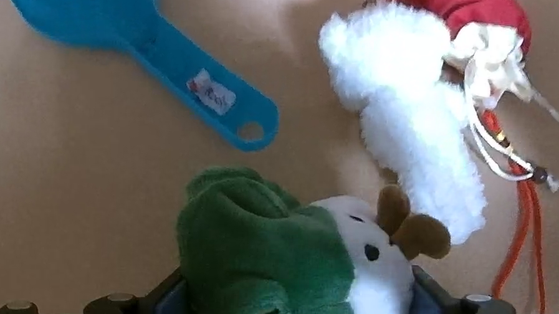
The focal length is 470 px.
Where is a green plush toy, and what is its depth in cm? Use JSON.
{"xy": [290, 285], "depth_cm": 11.4}
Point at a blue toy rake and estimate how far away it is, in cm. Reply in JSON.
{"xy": [100, 0], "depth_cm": 23.1}
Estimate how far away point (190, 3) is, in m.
0.240
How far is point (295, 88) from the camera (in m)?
0.229
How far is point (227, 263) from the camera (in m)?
0.116
